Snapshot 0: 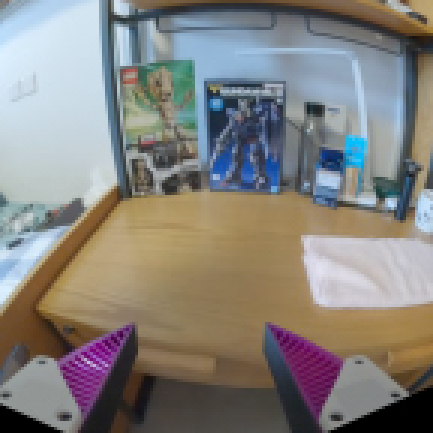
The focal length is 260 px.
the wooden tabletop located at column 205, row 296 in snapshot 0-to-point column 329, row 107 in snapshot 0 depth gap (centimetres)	27.3
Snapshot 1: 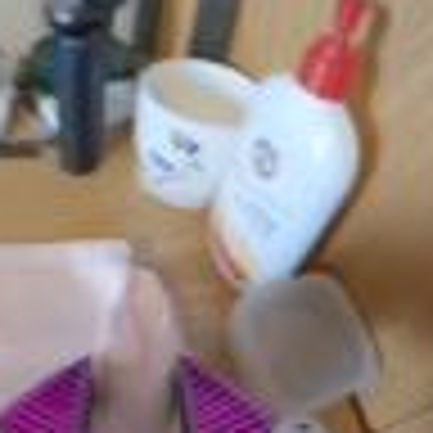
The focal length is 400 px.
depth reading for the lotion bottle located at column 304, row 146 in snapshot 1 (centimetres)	18.8
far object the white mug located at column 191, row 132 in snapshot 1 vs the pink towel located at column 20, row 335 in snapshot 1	white mug
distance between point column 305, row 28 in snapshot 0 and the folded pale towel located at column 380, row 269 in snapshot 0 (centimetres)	68.9
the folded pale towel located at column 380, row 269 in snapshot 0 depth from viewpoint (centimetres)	42.6
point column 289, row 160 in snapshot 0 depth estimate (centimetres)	81.7
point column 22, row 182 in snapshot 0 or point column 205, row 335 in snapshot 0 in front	point column 205, row 335 in snapshot 0
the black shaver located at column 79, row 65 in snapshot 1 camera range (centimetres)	24.6
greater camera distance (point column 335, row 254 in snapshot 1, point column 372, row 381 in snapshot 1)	point column 335, row 254 in snapshot 1
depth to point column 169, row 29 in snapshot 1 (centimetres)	44.8
